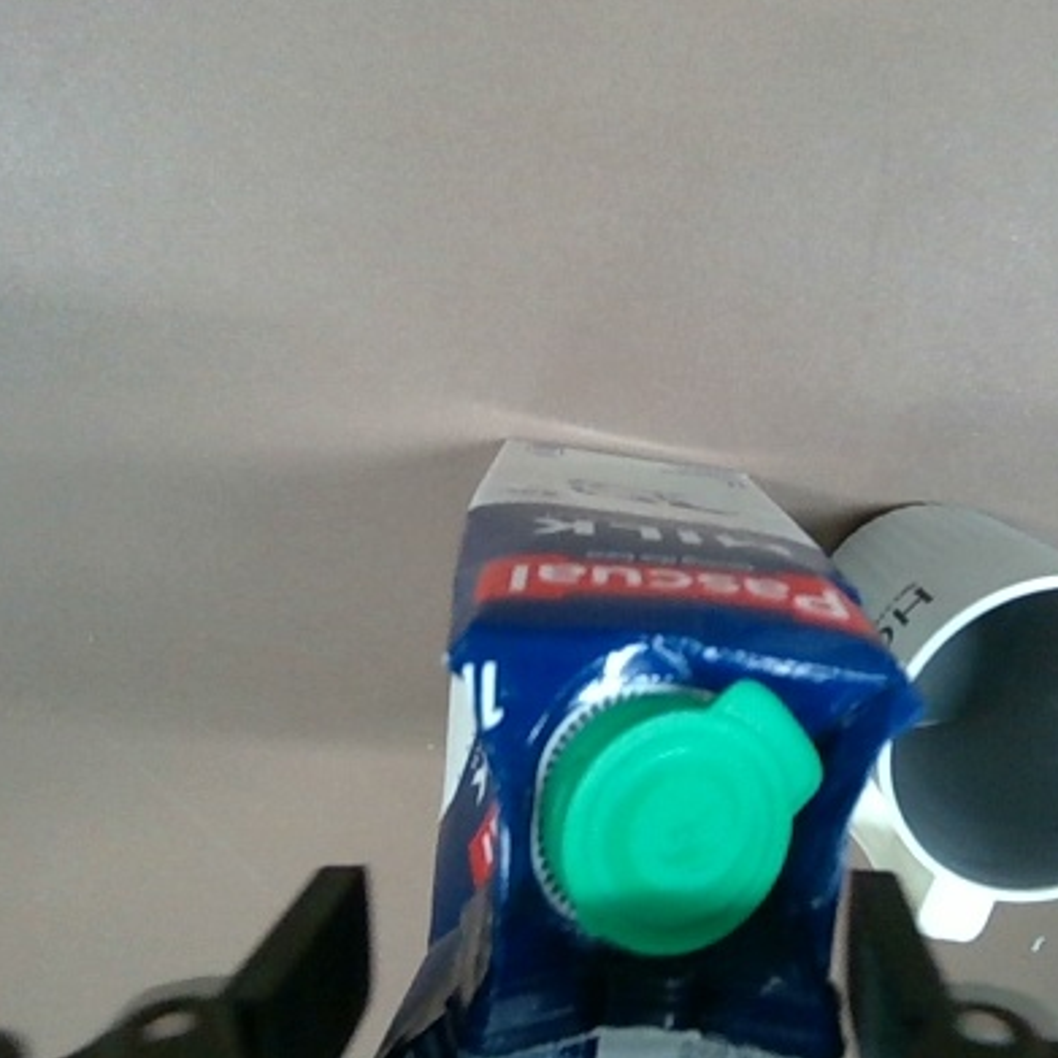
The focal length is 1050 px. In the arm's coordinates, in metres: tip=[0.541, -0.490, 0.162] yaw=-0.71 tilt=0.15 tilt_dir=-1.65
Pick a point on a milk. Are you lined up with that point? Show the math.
Milk: at (610, 680)
Going straight down, the gripper lands at: (605, 952)
Gap right in the picture: about 0.001 m
Gap up in the picture: about 0.051 m
Picture right, in the arm's axes = (cos(yaw), sin(yaw)) = (cos(-0.71), sin(-0.71)) = (0.758, -0.652)
Picture up, in the arm's axes = (-sin(yaw), cos(yaw)) = (0.652, 0.758)
Move = gap right * picture right + gap up * picture up = 0.001 * (0.758, -0.652) + 0.051 * (0.652, 0.758) = (0.034, 0.038) m
New position = tip + move = (0.541, -0.490) + (0.034, 0.038) = (0.575, -0.452) m
Distance to move = sqrt(0.034^2 + 0.038^2) = 0.051 m
Lined up (within 0.02 m)? 0.051 >= 0.02, so no
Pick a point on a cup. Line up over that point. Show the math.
Cup: at (1056, 734)
Going straight down, the gripper lands at: (605, 952)
Gap right in the picture: about 0.129 m
Gap up in the picture: about -0.018 m, ignoring height (the point only appears above the landing spot because of the viewpoint)
Picture right, in the arm's axes = (cos(yaw), sin(yaw)) = (cos(-0.71), sin(-0.71)) = (0.758, -0.652)
Picture up, in the arm's axes = (-sin(yaw), cos(yaw)) = (0.652, 0.758)
Move = gap right * picture right + gap up * picture up = 0.129 * (0.758, -0.652) + (-0.018) * (0.652, 0.758) = (0.086, -0.098) m
New position = tip + move = (0.541, -0.490) + (0.086, -0.098) = (0.627, -0.588) m
Distance to move = sqrt(0.086^2 + (-0.098)^2) = 0.130 m
Already lined up (within 0.02 m)? 0.130 >= 0.02, so no
